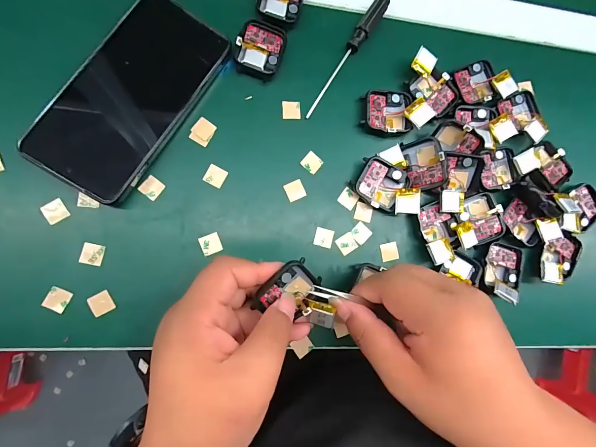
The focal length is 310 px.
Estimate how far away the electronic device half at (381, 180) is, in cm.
26.5
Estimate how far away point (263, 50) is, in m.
0.254
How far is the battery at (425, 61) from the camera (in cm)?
27.2
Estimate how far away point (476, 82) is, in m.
0.283
